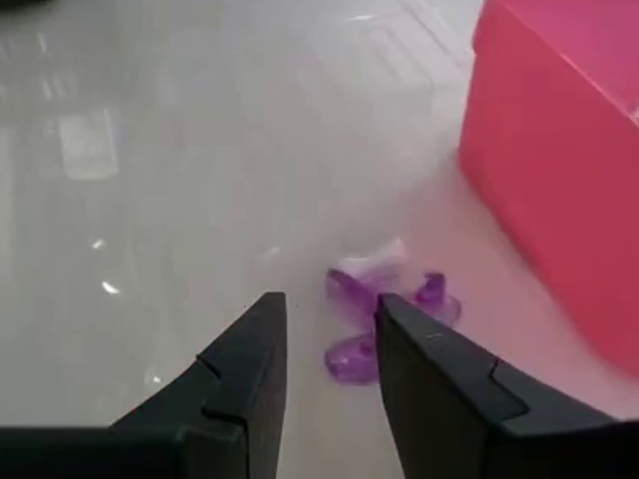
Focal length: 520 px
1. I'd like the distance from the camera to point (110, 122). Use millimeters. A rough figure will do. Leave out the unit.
206
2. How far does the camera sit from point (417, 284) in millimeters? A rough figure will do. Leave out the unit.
171
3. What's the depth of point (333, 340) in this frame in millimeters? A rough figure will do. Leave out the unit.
156
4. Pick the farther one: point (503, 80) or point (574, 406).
point (503, 80)
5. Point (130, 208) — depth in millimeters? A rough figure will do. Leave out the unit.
180
